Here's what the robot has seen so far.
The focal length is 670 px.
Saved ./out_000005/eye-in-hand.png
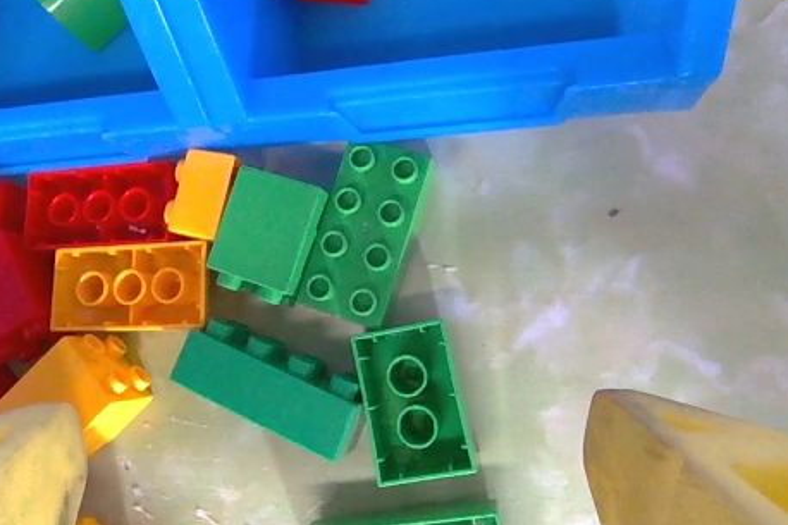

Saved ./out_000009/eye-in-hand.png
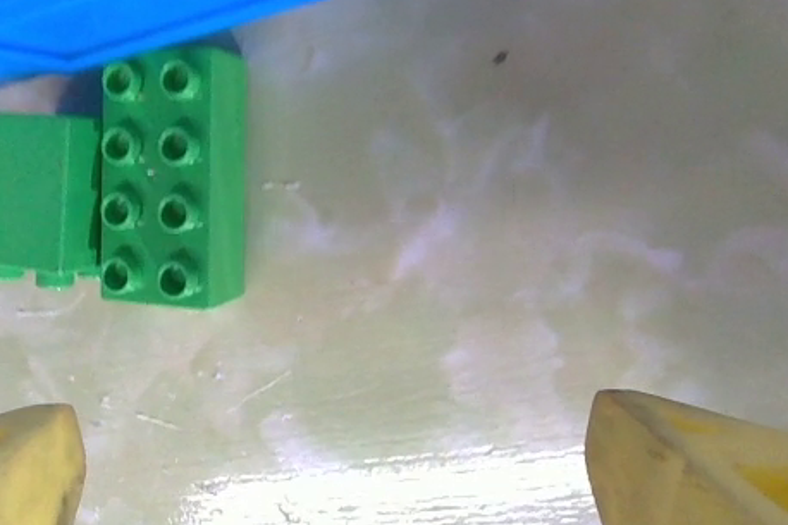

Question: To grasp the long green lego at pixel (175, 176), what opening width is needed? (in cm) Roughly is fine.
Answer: 4 centimetres

